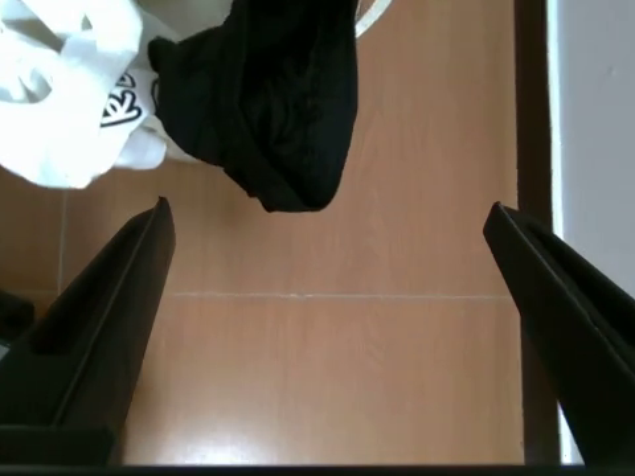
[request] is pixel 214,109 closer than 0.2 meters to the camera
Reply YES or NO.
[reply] NO
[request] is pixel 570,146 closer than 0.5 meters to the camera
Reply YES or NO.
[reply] NO
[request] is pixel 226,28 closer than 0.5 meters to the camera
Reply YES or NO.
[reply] YES
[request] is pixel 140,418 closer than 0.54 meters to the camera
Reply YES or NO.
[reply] NO
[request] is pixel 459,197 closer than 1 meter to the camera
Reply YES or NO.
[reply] YES
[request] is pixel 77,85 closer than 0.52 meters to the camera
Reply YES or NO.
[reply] YES
